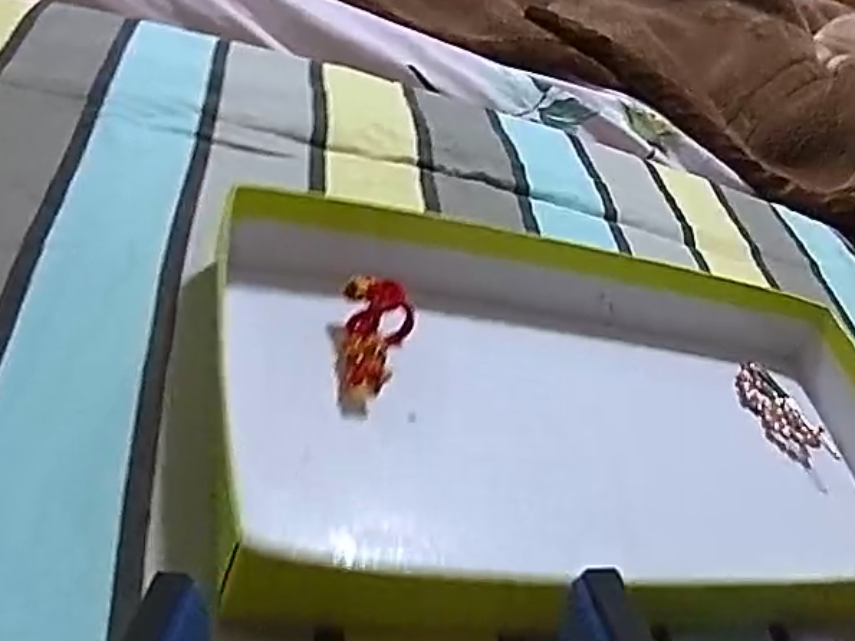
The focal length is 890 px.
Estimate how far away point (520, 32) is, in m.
0.72
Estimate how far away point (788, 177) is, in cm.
66.0
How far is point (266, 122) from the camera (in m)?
0.39
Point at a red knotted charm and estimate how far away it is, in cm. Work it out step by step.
Pixel: (374, 337)
Endpoints: (358, 413), (384, 277)
Apparent size = sqrt((384 - 358)**2 + (413 - 277)**2) = 138 px
True size ~ 4.8 cm
Distance = focal length * true size / apparent size = 890 * 4.8 / 138 = 31.0 cm
